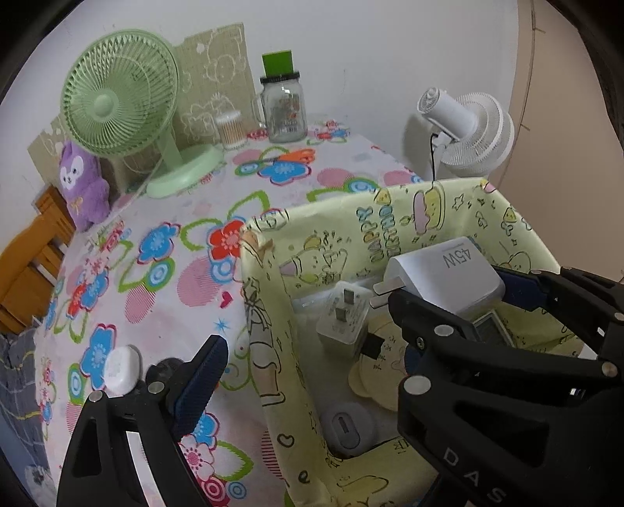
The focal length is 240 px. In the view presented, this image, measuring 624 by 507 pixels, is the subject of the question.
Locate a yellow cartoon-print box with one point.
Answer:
[269, 312]

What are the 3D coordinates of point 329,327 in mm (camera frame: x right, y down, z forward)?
(9, 33, 143)

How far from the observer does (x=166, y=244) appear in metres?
0.279

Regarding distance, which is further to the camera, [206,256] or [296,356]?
[206,256]

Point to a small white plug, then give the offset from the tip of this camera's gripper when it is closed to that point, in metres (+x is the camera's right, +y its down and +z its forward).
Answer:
(343,320), offset (0.018, -0.006, 0.014)

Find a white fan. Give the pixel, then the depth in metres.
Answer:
[464, 125], 0.447 metres

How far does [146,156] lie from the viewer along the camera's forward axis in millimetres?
407

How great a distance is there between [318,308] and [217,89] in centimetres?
50.7

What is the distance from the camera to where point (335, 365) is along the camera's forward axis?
0.552 ft

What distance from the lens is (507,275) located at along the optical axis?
9.9 cm

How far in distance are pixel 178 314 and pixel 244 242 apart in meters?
0.150

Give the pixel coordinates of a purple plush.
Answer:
(82, 183)

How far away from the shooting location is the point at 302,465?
0.216 ft

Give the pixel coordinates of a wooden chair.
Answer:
[31,265]

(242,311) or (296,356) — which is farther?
(242,311)

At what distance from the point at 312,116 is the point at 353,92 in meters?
0.135

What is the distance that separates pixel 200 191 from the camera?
34.4 cm

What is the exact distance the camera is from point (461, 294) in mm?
100

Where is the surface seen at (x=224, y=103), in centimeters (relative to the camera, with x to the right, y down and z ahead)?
(-19.9, -37.4, 40.7)

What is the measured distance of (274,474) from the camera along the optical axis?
0.423 feet

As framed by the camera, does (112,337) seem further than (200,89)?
No

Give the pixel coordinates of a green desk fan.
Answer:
[121, 101]

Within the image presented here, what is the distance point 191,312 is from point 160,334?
0.044 metres
